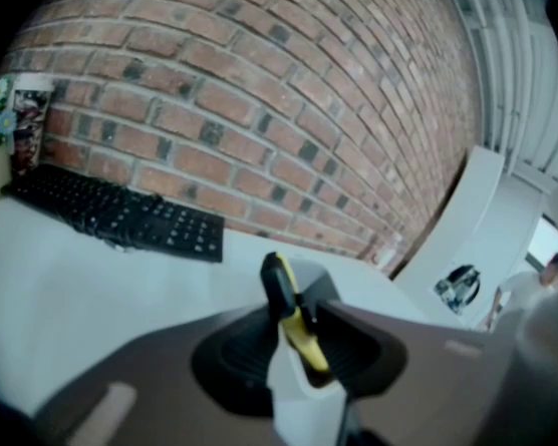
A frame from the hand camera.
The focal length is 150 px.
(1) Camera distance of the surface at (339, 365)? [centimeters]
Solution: 6.1 cm
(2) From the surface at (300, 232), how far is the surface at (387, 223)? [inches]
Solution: 17.6 in
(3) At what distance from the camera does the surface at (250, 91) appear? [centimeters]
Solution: 22.2 cm
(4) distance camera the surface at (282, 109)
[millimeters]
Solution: 253 mm
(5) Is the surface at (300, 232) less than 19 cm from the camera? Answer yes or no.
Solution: no
